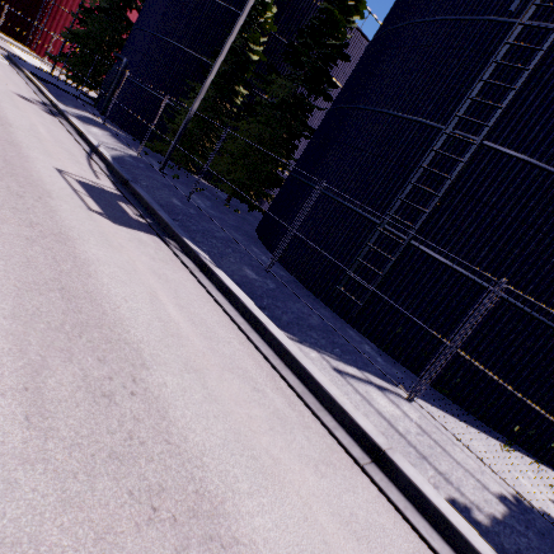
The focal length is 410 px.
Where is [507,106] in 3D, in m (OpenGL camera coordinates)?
(5.69, 4.31, -10.66)

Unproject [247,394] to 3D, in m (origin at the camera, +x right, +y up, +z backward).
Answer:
(-0.44, -1.60, -5.68)

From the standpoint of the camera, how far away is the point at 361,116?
14037 mm

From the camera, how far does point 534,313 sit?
10695mm

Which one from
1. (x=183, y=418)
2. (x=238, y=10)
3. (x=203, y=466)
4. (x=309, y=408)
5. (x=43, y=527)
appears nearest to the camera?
(x=43, y=527)

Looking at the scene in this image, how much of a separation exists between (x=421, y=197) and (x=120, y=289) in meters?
8.87

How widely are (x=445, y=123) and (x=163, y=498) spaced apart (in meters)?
11.8

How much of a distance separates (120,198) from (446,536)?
9.78 meters

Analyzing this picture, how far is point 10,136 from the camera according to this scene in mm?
9847

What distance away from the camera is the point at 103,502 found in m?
3.04

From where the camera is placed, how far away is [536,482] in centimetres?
943

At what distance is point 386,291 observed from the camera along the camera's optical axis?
39.3 feet

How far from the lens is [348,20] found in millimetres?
19558

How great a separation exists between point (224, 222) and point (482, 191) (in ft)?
28.4

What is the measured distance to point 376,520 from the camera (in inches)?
196

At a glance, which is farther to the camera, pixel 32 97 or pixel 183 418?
pixel 32 97

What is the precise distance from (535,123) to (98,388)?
37.9 feet

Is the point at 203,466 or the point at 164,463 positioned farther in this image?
the point at 203,466

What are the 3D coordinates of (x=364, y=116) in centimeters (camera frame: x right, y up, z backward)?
(288, 549, -1393)

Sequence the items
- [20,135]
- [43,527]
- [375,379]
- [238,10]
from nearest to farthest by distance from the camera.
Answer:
1. [43,527]
2. [375,379]
3. [20,135]
4. [238,10]

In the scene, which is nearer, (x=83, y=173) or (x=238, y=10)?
(x=83, y=173)

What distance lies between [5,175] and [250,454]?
695 cm

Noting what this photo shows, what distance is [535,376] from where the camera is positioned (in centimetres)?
1086
